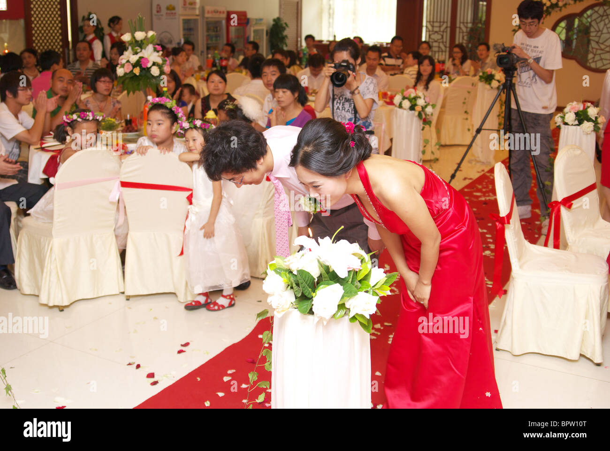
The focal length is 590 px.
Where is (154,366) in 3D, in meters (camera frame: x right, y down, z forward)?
(-0.73, 0.68, 2.83)

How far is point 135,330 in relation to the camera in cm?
319

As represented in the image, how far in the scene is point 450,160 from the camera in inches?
290

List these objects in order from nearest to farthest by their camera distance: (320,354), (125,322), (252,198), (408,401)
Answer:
(320,354), (408,401), (125,322), (252,198)

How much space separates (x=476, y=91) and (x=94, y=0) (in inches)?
282

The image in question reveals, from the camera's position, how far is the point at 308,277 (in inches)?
69.3

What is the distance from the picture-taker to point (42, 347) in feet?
9.84

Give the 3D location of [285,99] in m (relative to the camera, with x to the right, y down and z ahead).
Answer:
(-0.13, -0.82, 3.82)

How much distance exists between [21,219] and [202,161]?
206 centimetres

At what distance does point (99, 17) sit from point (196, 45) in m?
2.28

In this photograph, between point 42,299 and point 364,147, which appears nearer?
point 364,147

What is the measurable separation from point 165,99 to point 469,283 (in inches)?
100

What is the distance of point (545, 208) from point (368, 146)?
3313 millimetres

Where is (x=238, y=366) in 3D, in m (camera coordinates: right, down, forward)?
(-0.32, 0.67, 2.82)

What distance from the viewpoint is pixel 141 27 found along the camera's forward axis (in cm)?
466

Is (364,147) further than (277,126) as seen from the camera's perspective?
No

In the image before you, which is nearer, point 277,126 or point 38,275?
point 277,126

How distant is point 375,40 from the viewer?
51.9 ft

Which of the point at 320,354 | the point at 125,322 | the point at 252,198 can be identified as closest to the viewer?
the point at 320,354

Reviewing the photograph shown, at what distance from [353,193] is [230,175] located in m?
0.53

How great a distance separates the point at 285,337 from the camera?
181 centimetres

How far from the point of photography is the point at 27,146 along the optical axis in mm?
4547

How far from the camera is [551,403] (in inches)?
99.1
